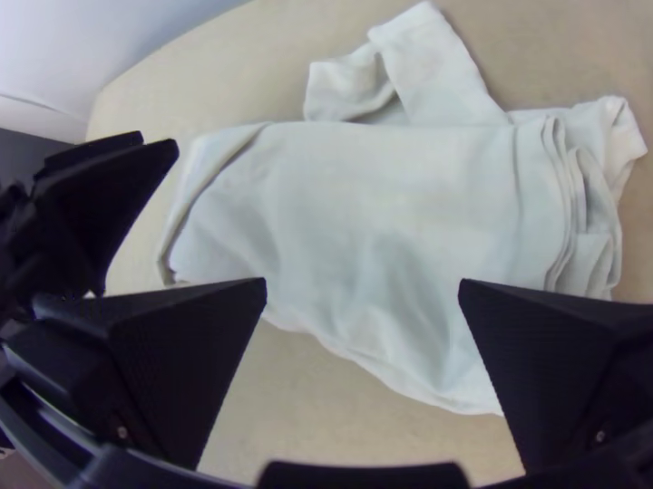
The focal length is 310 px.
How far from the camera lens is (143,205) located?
0.438ft

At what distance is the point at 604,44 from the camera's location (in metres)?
0.11

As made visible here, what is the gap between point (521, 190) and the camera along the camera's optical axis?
4.66 inches

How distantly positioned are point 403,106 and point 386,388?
0.18 meters

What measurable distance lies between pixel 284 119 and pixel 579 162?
205 mm

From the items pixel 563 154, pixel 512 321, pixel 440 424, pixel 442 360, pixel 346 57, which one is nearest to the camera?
pixel 512 321

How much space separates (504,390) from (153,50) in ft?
2.00

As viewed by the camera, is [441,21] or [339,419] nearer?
[441,21]

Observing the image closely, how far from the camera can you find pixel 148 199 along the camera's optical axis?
0.14 metres

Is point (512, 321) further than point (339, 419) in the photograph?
No

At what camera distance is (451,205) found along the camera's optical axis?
0.14 m

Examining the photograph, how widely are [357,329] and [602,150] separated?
0.487 feet

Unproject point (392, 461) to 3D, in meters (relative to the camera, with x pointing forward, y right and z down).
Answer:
(0.190, 0.043, 0.167)

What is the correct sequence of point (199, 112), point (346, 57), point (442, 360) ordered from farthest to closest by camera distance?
1. point (199, 112)
2. point (346, 57)
3. point (442, 360)

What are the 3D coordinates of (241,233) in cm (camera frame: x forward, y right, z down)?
(18.6, -5.2, -0.6)

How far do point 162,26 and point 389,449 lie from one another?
1.914ft

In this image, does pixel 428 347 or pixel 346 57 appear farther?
pixel 346 57

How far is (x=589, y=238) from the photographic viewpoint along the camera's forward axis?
0.09 m

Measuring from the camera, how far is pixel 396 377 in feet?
0.50

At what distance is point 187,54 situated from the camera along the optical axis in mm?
313

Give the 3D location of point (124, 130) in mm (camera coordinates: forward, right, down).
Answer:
(397, -329, -166)

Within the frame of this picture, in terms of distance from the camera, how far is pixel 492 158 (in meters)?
0.13

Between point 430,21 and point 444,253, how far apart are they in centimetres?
14.9
